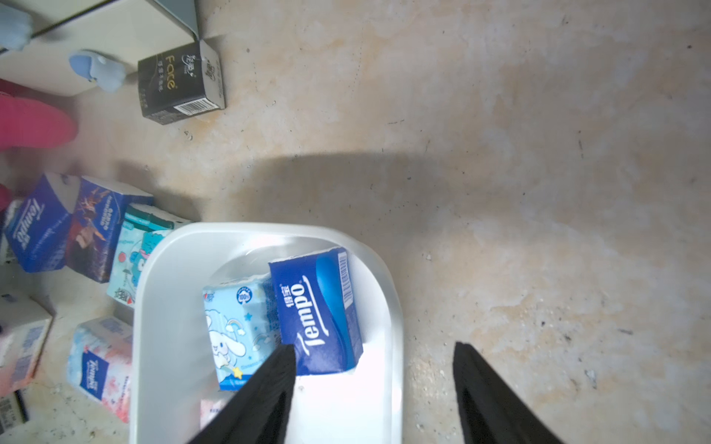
the dark blue packet at <319, 308> forward separation from fingertips along the gripper's pointing direction: 5.4cm
L/R offset from the jaws to the dark blue packet at <319, 308>: 2.9cm to the left
